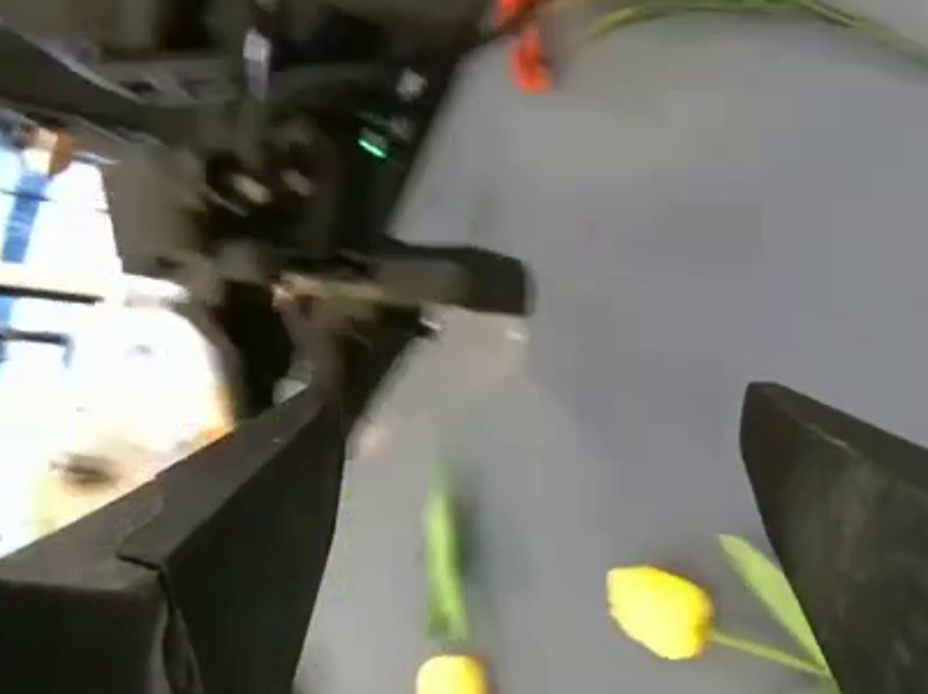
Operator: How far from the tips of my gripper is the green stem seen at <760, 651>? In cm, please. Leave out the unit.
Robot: 26.0
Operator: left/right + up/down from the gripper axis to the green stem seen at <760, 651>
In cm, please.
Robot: right by 10.8 and down by 18.9
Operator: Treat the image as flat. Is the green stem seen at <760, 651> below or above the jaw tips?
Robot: below
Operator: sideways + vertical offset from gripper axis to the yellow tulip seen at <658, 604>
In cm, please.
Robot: right by 6.9 and down by 18.0
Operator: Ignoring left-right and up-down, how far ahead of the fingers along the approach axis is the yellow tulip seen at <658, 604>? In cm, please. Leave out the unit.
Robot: 15.9
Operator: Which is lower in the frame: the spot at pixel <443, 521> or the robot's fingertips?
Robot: the spot at pixel <443, 521>
